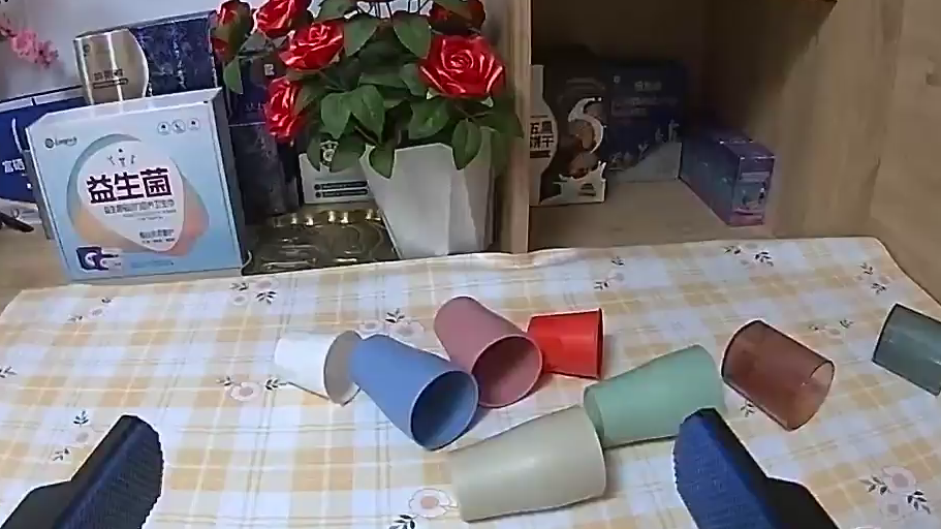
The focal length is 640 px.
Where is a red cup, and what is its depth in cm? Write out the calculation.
Position in the image: (570, 339)
Endpoints: (539, 346), (604, 344)
Span in the image = sqrt((604 - 539)^2 + (346 - 344)^2) = 65 px
Actual span ≈ 6.0 cm
Depth = focal length * actual span / span in the image = 640 * 6.0 / 65 = 59.1 cm
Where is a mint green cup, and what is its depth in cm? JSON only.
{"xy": [657, 395], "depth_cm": 47.2}
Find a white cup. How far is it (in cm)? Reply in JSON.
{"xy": [317, 363], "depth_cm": 53.7}
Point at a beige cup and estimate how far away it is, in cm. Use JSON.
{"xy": [527, 465], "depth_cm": 41.7}
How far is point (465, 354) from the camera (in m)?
0.535
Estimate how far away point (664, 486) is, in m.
0.451
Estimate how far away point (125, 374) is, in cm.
60.9
